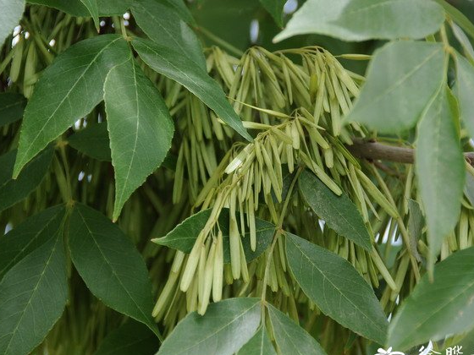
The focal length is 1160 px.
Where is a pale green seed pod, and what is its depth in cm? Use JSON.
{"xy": [218, 269], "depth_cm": 53.4}
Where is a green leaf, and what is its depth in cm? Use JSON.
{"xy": [439, 168], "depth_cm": 46.9}
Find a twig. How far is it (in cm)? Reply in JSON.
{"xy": [399, 153], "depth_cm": 60.9}
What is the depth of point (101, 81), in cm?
54.6
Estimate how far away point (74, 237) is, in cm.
59.2
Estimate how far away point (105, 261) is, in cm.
57.9
